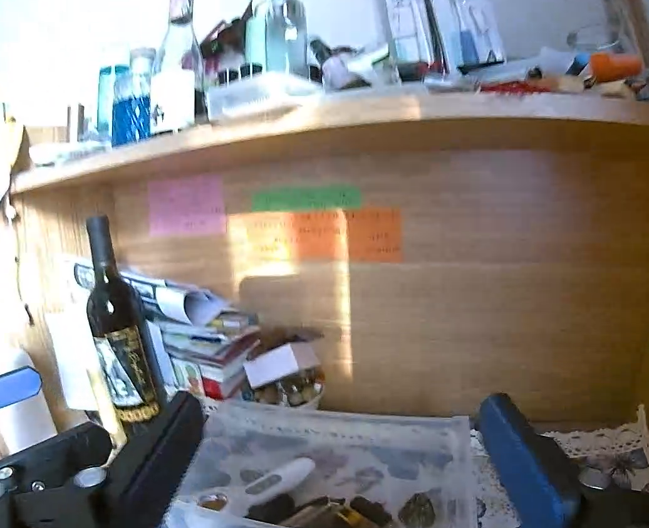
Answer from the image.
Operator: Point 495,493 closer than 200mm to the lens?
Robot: no
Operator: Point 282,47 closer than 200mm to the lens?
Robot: no
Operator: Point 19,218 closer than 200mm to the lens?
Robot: no
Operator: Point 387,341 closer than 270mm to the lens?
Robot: no
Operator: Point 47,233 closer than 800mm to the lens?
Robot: yes
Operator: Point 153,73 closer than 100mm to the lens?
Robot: no
